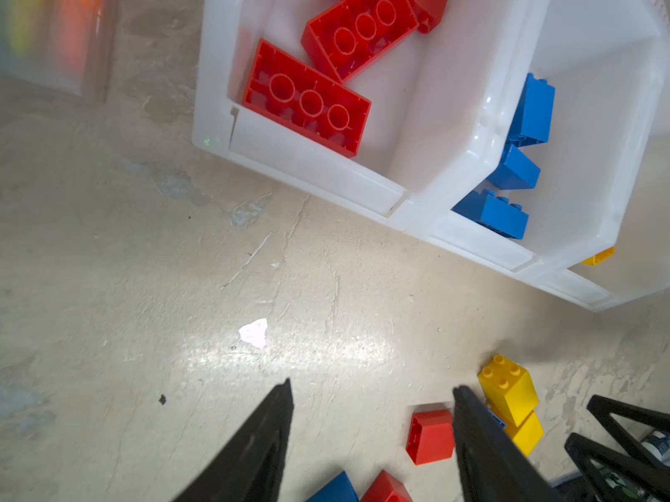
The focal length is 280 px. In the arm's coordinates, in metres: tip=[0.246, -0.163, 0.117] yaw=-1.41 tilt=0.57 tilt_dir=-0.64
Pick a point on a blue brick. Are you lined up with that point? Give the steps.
Blue brick: at (531, 124)
Spot straight below the gripper: (301, 311)
Gap right in the picture ~ 0.161 m
Gap up in the picture ~ 0.124 m
Picture right, in the arm's axes = (cos(yaw), sin(yaw)) = (cos(-1.41), sin(-1.41)) = (0.160, -0.987)
Picture up, in the arm's axes = (-sin(yaw), cos(yaw)) = (0.987, 0.160)
Move = gap right * picture right + gap up * picture up = 0.161 * (0.160, -0.987) + 0.124 * (0.987, 0.160) = (0.148, -0.139) m
New position = tip + move = (0.246, -0.163) + (0.148, -0.139) = (0.394, -0.302) m
Length of the move = sqrt(0.148**2 + (-0.139)**2) = 0.203 m
Lined up (within 0.02 m)? 0.203 >= 0.02, so no
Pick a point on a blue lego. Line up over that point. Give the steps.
Blue lego: at (517, 173)
Spot straight below the gripper: (301, 311)
Gap right in the picture ~ 0.151 m
Gap up in the picture ~ 0.090 m
Picture right, in the arm's axes = (cos(yaw), sin(yaw)) = (cos(-1.41), sin(-1.41)) = (0.160, -0.987)
Picture up, in the arm's axes = (-sin(yaw), cos(yaw)) = (0.987, 0.160)
Move = gap right * picture right + gap up * picture up = 0.151 * (0.160, -0.987) + 0.090 * (0.987, 0.160) = (0.113, -0.135) m
New position = tip + move = (0.246, -0.163) + (0.113, -0.135) = (0.359, -0.298) m
Length of the move = sqrt(0.113**2 + (-0.135)**2) = 0.176 m
Already lined up (within 0.02 m)? 0.176 >= 0.02, so no
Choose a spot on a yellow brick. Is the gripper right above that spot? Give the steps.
Yellow brick: at (506, 380)
Spot straight below the gripper: (301, 311)
Gap right in the picture ~ 0.168 m
Gap up in the picture ~ -0.073 m
Picture right, in the arm's axes = (cos(yaw), sin(yaw)) = (cos(-1.41), sin(-1.41)) = (0.160, -0.987)
Picture up, in the arm's axes = (-sin(yaw), cos(yaw)) = (0.987, 0.160)
Move = gap right * picture right + gap up * picture up = 0.168 * (0.160, -0.987) + (-0.073) * (0.987, 0.160) = (-0.045, -0.177) m
New position = tip + move = (0.246, -0.163) + (-0.045, -0.177) = (0.201, -0.340) m
Length of the move = sqrt((-0.045)**2 + (-0.177)**2) = 0.183 m
Lined up (within 0.02 m)? 0.183 >= 0.02, so no
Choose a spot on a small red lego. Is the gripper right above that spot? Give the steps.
Small red lego: at (430, 441)
Spot straight below the gripper: (301, 311)
Gap right in the picture ~ 0.099 m
Gap up in the picture ~ -0.112 m
Picture right, in the arm's axes = (cos(yaw), sin(yaw)) = (cos(-1.41), sin(-1.41)) = (0.160, -0.987)
Picture up, in the arm's axes = (-sin(yaw), cos(yaw)) = (0.987, 0.160)
Move = gap right * picture right + gap up * picture up = 0.099 * (0.160, -0.987) + (-0.112) * (0.987, 0.160) = (-0.095, -0.116) m
New position = tip + move = (0.246, -0.163) + (-0.095, -0.116) = (0.151, -0.279) m
Length of the move = sqrt((-0.095)**2 + (-0.116)**2) = 0.150 m
Lined up (within 0.02 m)? 0.150 >= 0.02, so no
